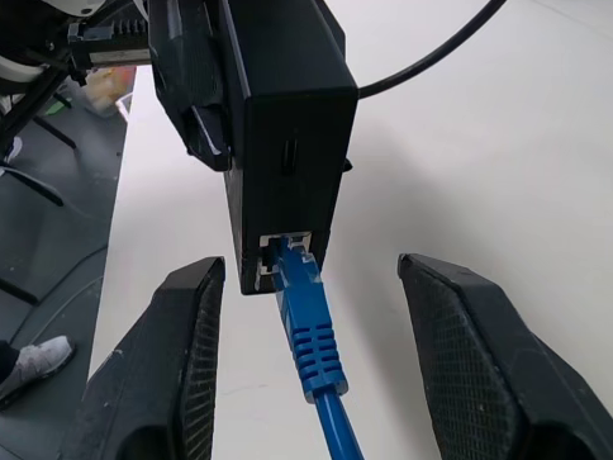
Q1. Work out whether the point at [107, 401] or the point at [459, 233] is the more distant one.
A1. The point at [459, 233].

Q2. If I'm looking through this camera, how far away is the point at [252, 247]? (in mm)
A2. Approx. 122mm.

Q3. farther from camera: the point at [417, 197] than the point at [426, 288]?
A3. Yes.

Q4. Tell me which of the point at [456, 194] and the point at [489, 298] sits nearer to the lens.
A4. The point at [489, 298].

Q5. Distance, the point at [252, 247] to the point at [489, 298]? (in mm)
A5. Approx. 61mm.

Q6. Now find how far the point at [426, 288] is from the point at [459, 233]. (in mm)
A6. Approx. 187mm.

